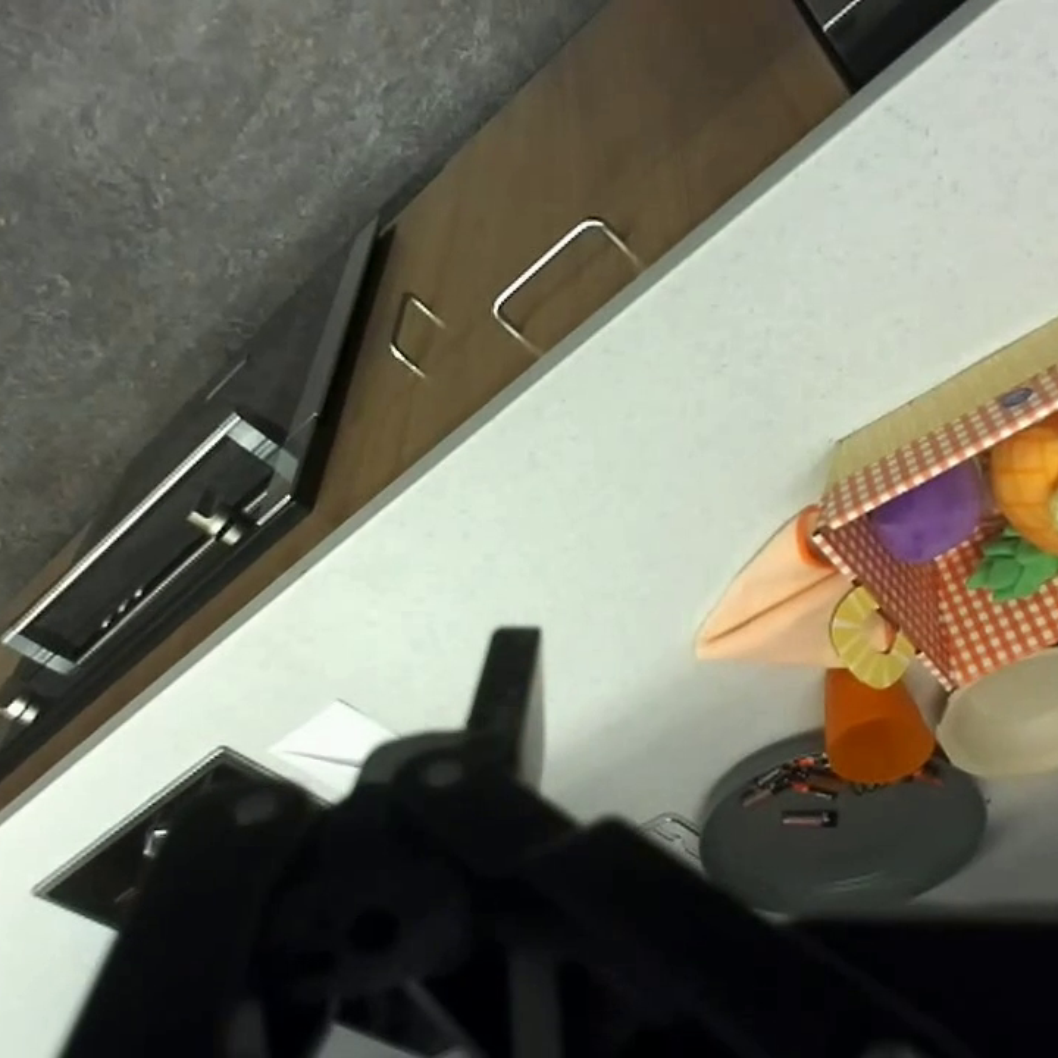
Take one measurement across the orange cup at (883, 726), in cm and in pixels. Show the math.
True span ≈ 7.5 cm
Endpoints: (825, 726), (927, 726)
Apparent span = 927 - 825 = 102 px
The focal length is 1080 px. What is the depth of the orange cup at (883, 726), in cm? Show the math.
Distance from the camera = focal length * true span / apparent span = 1080 * 7.5 / 102 = 79.4 cm
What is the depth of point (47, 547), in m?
1.912
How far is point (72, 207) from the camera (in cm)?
153.6
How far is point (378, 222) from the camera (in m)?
1.378
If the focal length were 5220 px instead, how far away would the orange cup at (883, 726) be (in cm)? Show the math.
Distance from the camera = focal length * true span / apparent span = 5220 * 7.5 / 102 = 383.8 cm
